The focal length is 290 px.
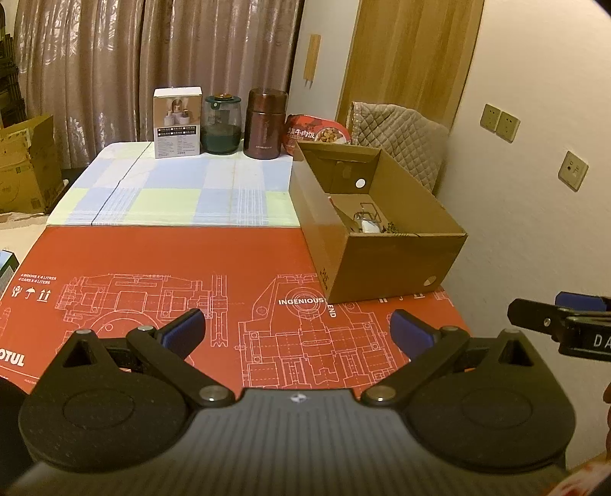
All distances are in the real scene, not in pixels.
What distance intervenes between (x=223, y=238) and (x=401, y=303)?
1.076ft

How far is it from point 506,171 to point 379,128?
466 mm

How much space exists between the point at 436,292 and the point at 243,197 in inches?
17.33

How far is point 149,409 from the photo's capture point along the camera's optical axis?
49 millimetres

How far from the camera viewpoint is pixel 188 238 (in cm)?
48.6

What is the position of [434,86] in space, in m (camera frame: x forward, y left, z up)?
(0.847, -0.504, 0.575)

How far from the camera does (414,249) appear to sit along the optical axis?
378mm

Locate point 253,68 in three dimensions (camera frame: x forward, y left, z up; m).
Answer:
(1.385, 0.252, 0.985)

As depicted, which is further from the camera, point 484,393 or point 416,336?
point 416,336

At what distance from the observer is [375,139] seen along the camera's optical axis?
88.6 cm

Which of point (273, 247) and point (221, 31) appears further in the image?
point (221, 31)

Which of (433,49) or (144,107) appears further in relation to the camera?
(144,107)

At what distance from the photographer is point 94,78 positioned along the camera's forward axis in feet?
3.750

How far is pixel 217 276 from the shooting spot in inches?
16.80

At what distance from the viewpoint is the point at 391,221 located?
60.8 centimetres

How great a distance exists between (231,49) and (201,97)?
37.17 inches

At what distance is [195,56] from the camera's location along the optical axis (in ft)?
4.233

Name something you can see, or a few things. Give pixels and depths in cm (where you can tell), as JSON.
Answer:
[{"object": "red food bowl", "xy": [317, 131], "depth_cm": 78.7}, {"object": "red MOTUL sheet", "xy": [152, 286], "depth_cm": 38.6}, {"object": "brown flask", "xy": [265, 124], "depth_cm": 73.2}, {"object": "dark green glass jar", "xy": [222, 124]}, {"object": "white carton", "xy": [177, 122], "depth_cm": 66.7}, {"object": "open cardboard box", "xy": [393, 260], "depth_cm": 38.1}]
